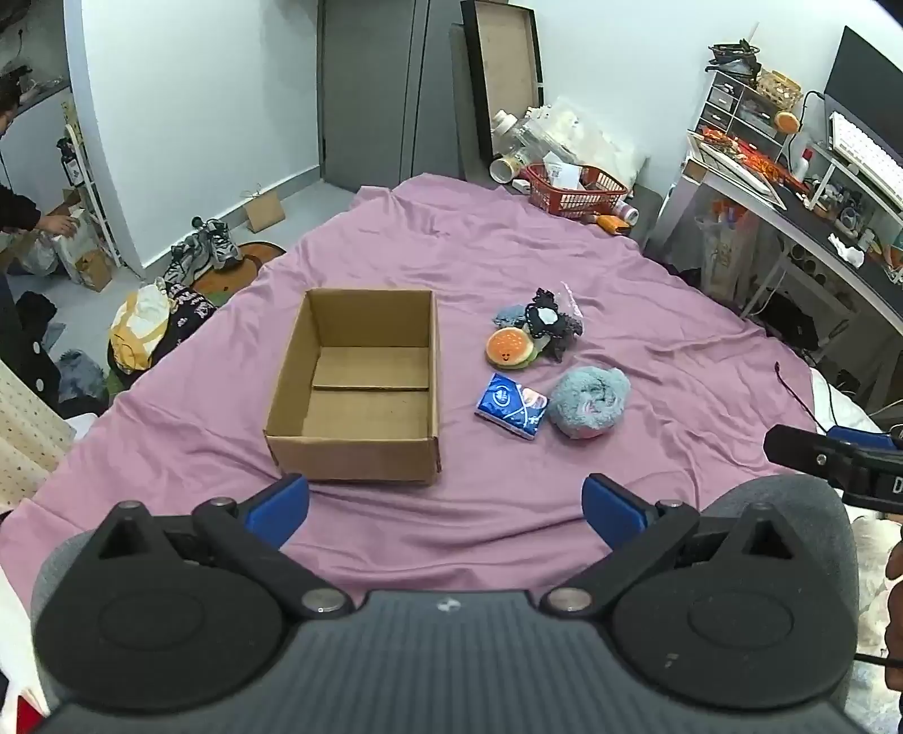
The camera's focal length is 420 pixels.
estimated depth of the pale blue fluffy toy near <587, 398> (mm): 431
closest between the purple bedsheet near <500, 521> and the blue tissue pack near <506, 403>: purple bedsheet
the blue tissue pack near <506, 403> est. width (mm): 70
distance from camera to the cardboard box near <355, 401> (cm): 48
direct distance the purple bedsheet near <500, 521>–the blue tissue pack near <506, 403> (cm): 13
